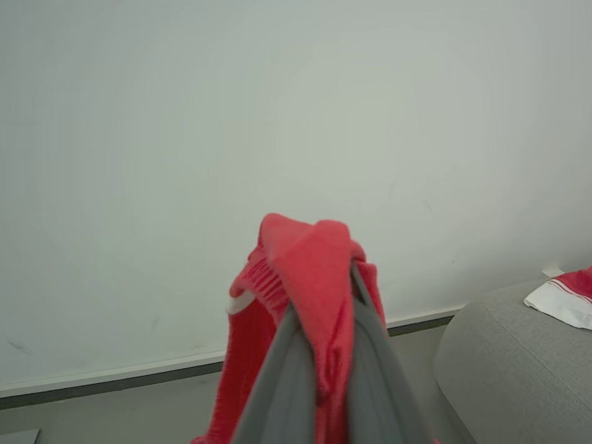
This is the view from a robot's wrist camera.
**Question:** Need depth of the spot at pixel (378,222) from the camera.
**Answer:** Relative to the camera, the spot at pixel (378,222) sits at a depth of 701mm.

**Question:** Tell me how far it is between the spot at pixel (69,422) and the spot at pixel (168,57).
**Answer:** The spot at pixel (69,422) and the spot at pixel (168,57) sit about 789mm from each other.

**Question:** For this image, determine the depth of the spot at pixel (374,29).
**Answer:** The picture puts the spot at pixel (374,29) at a depth of 519mm.

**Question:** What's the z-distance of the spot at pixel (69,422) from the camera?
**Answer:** Seen from the camera, the spot at pixel (69,422) lies at a depth of 667mm.

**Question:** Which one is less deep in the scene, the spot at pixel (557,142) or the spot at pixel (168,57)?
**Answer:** Of the spot at pixel (557,142) and the spot at pixel (168,57), the camera is closer to the spot at pixel (168,57).

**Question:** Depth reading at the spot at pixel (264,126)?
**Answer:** Relative to the camera, the spot at pixel (264,126) sits at a depth of 554mm.

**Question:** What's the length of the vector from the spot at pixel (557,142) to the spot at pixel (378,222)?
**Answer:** distance from the spot at pixel (557,142) to the spot at pixel (378,222) is roughly 518mm

